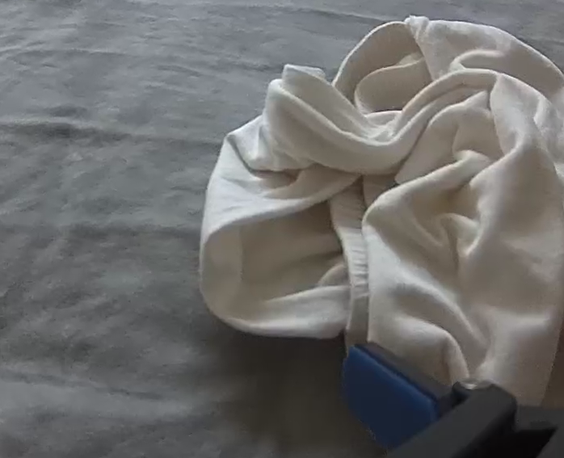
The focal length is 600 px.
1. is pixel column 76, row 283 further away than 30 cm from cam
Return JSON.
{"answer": false}
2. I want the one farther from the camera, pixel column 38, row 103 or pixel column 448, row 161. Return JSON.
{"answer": "pixel column 38, row 103"}
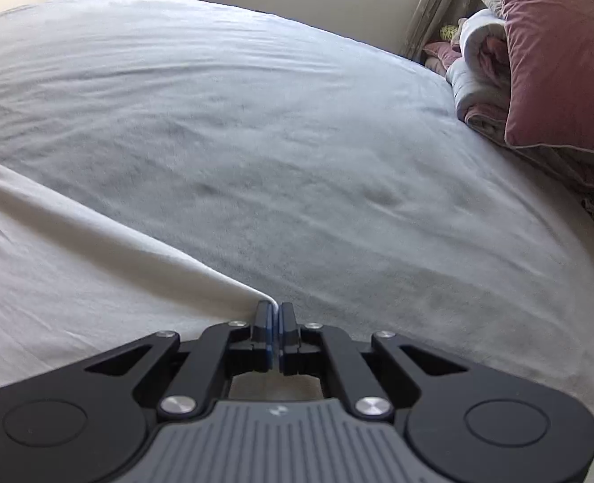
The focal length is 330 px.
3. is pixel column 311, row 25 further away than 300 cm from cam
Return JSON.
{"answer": false}
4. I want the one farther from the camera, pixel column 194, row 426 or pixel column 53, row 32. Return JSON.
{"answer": "pixel column 53, row 32"}
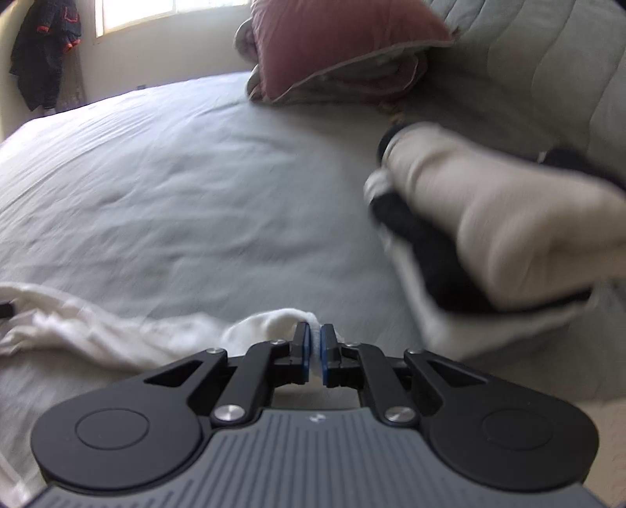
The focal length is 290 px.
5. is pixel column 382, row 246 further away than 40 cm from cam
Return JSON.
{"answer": false}
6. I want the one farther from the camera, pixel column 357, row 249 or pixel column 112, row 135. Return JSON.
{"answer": "pixel column 112, row 135"}
